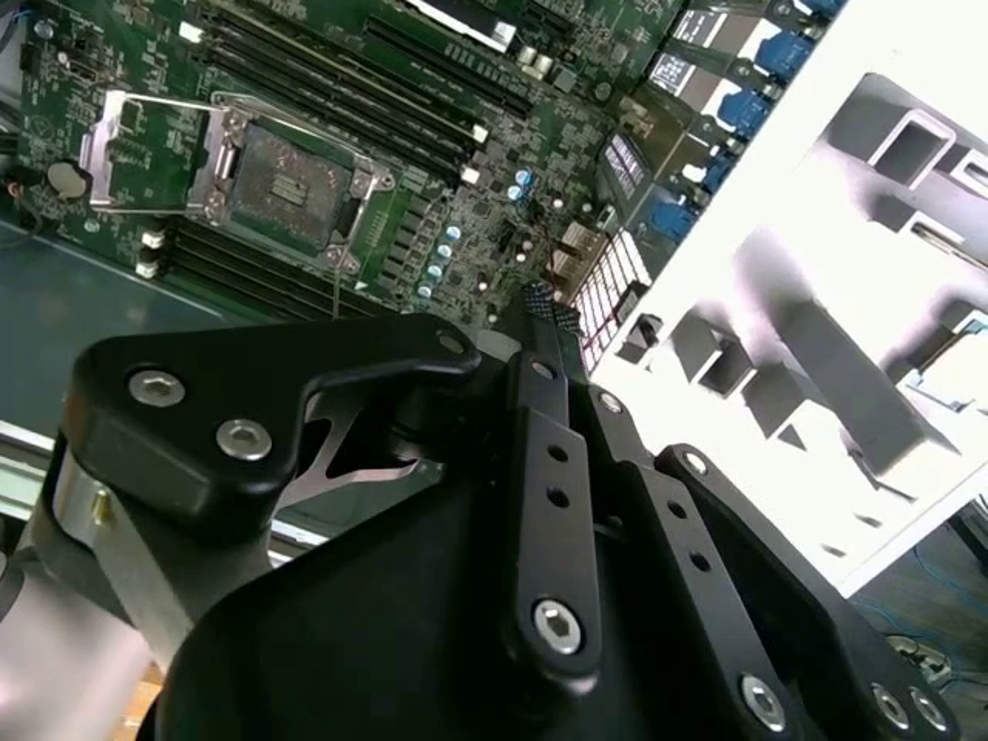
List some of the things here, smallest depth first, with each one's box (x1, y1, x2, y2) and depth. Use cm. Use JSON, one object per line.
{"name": "blue cable connector", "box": [755, 31, 814, 82], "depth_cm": 19.0}
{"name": "blue cable connector", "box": [718, 90, 772, 139], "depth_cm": 19.9}
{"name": "blue cable connector", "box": [701, 151, 736, 195], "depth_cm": 21.6}
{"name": "blue cable connector", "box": [650, 202, 698, 244], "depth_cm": 21.7}
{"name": "green motherboard", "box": [19, 0, 681, 327], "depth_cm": 33.0}

